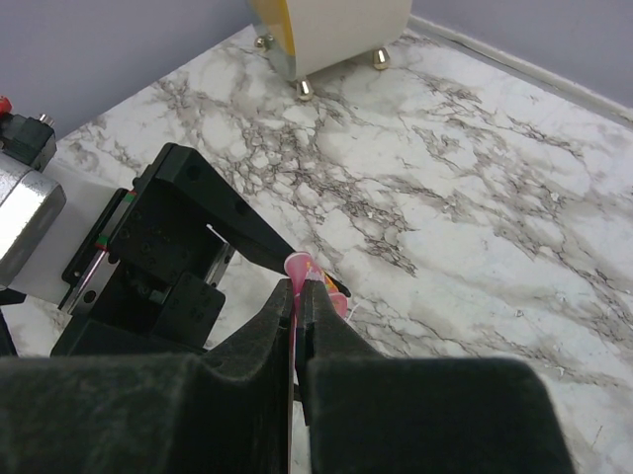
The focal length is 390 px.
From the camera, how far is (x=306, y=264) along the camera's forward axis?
0.153 metres

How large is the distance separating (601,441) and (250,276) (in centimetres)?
34.9

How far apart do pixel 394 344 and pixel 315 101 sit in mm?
371

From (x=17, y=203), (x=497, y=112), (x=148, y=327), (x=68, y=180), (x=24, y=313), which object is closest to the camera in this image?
(x=17, y=203)

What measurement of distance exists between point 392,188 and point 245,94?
0.292 metres

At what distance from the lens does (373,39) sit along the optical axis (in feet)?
1.716

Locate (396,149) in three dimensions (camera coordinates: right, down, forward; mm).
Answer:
(100, -115, 499)

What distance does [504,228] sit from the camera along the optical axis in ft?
1.376

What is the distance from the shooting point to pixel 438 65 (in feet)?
1.881

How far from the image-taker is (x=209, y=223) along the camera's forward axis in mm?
204

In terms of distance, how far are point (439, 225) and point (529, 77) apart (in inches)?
11.36

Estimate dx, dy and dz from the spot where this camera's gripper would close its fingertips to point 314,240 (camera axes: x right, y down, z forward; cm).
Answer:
(0.2, -1.6, 29.7)

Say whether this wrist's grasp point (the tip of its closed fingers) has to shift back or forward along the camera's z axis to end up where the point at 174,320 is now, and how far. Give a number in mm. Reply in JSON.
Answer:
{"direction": "forward", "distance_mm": 55}

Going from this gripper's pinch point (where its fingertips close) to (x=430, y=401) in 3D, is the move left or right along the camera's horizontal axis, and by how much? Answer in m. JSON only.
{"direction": "right", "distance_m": 0.016}

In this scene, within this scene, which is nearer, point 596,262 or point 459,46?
point 596,262

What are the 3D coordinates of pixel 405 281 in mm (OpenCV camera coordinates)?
(90, 45, 404)

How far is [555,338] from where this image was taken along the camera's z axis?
1.160 ft

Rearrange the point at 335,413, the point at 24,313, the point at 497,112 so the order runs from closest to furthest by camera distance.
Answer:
the point at 335,413
the point at 24,313
the point at 497,112

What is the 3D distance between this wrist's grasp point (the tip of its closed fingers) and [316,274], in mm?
9

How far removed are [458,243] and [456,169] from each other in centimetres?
10.4

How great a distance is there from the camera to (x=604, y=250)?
390mm

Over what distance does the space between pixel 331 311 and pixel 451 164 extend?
41.6 centimetres

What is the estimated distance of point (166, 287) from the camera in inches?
8.05

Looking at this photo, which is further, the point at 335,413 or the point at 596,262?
the point at 596,262

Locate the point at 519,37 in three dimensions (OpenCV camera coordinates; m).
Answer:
(0.286, -0.287, 0.546)

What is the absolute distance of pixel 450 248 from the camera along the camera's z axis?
0.416m

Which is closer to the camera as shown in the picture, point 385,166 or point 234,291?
point 234,291
